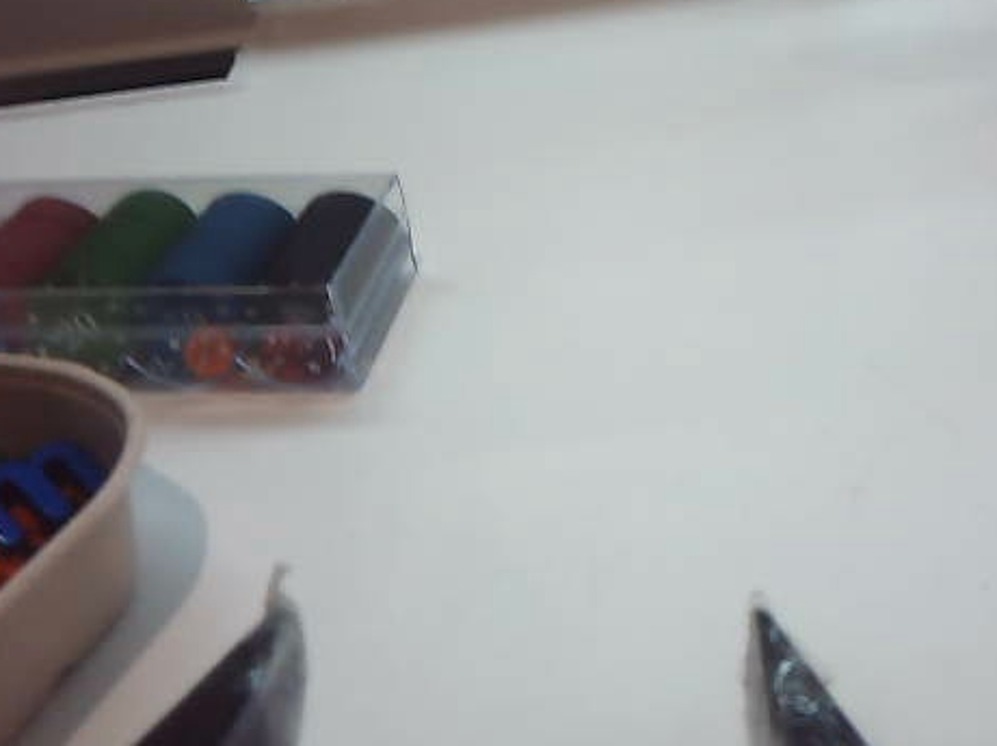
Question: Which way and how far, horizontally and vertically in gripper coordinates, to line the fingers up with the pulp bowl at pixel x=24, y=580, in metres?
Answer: 0.122 m left and 0.096 m down

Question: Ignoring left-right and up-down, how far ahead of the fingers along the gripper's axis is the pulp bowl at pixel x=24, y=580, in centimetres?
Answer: 8.2 cm

